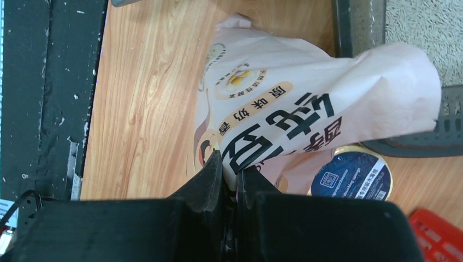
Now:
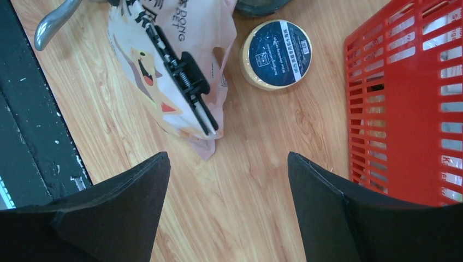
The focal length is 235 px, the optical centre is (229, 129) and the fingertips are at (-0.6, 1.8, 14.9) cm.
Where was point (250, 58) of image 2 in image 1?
[319, 171]
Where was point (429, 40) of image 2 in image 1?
out of view
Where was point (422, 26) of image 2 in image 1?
out of view
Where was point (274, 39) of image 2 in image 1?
[358, 170]
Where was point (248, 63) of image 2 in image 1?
[314, 173]
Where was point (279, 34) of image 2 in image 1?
[367, 169]
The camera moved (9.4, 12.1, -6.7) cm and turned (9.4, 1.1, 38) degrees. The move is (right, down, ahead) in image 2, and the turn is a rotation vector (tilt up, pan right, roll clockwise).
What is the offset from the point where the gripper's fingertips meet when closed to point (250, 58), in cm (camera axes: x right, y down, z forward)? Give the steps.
Match in image 1: (319, 171)
Lens distortion: small
Without the rotation = (319, 171) rotated by (-9.4, -1.1, -38) degrees = (335, 144)
Disparity in y = 144 - 58 = 86 px
Pixels from centre = 144 - 129 = 15 px
Depth = (focal length * move down - pixels from centre * move ahead) / disparity = (235 * 12.1 - 15 * (-6.7)) / 86 = (2843.5 - (-100.5)) / 86 = 2944 / 86 = 34.2 cm
Right of the camera = (x - centre x) * depth / focal length = (250 - 229) * 34.2 / 235 = 3.1 cm
Down from the camera = (y - centre y) * depth / focal length = (58 - 129) * 34.2 / 235 = -10.3 cm
From the fingertips = (right, down, depth) - fingertips = (3.1, -10.3, 34.2) - (-0.6, 1.8, 14.9) = (3.7, -12.1, 19.3) cm
Between the fingers? no
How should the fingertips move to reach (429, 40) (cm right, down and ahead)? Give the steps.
Match in image 1: out of view, so can't triangulate
Estimated depth ~ 22.1 cm
Right of the camera ~ 19.1 cm
Down from the camera ~ -8.5 cm
From the fingertips = (right, down, depth) - fingertips = (19.1, -8.5, 22.1) - (-0.6, 1.8, 14.9) = (19.7, -10.3, 7.2) cm
Between the fingers? no
